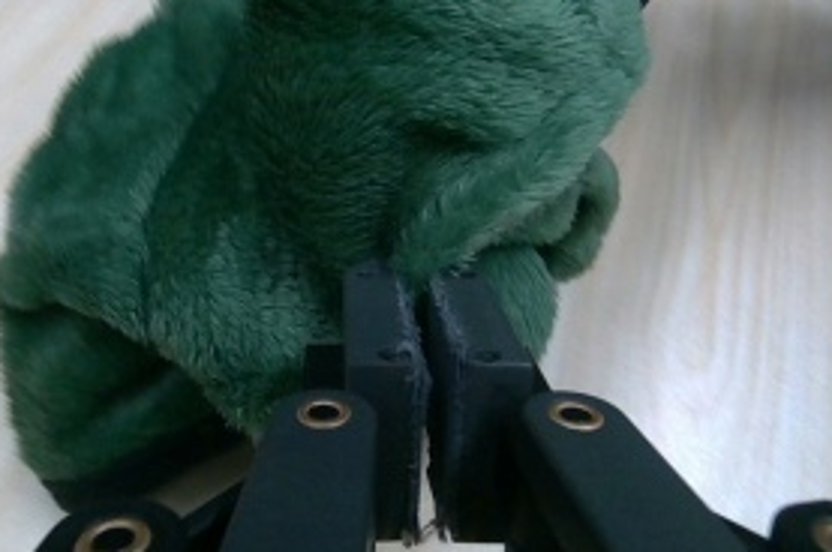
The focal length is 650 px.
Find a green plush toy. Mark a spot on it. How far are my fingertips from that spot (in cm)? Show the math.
Where the fingertips would meet: pixel (407, 313), depth ≈ 11.4 cm
Green plush toy: pixel (346, 163), depth ≈ 11.2 cm
Forward = object depth - fingertip depth = 11.2 - 11.4 = -0.2 cm
Right of the fingertips ≈ -1.0 cm
Down from the fingertips ≈ -2.6 cm
Total distance = √(forward² + right² + down²) = √((-0.2)² + (-1.0)² + (-2.6)²) = 2.8 cm
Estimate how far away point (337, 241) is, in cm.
10.6
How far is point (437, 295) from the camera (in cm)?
9.3
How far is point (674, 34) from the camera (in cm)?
27.1
